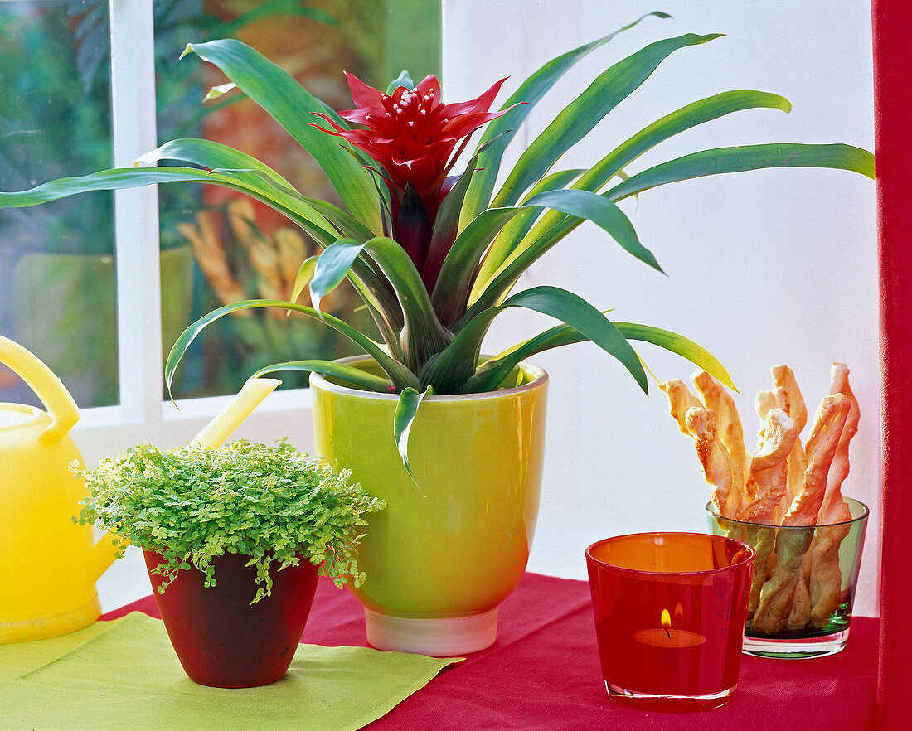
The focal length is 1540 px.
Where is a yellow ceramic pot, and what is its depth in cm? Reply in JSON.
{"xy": [444, 511], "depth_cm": 88.4}
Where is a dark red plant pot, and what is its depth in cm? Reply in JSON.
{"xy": [233, 620], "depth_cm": 84.7}
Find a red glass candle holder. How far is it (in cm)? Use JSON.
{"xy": [669, 617], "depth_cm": 82.1}
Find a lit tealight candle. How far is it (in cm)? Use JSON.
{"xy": [667, 636], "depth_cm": 81.8}
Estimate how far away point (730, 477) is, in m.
0.92
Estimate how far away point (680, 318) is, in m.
1.12
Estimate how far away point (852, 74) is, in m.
0.97
